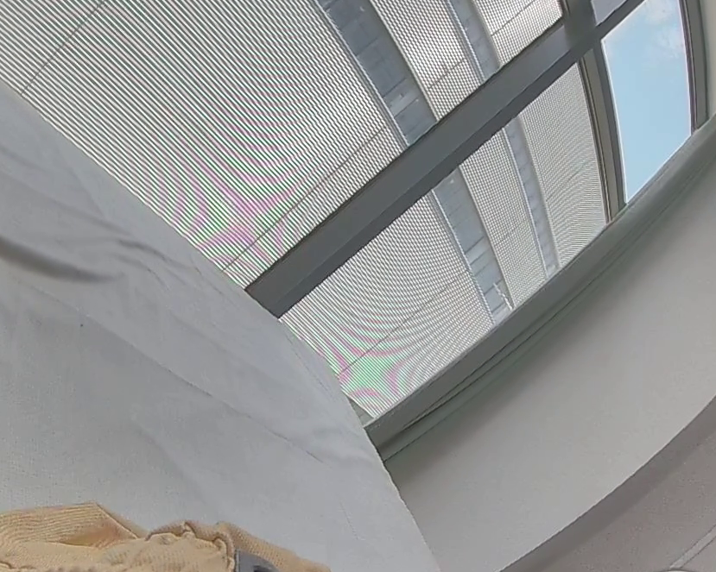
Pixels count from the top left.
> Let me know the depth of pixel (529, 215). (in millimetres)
The depth is 1993 millimetres.
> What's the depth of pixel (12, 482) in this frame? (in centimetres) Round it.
It's 22 centimetres away.
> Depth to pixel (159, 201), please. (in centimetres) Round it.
123 centimetres.
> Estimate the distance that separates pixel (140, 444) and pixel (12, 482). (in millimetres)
About 166 millimetres, straight-line.
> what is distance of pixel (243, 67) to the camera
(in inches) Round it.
Looks like 45 inches.
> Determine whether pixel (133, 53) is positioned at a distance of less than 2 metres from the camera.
Yes.
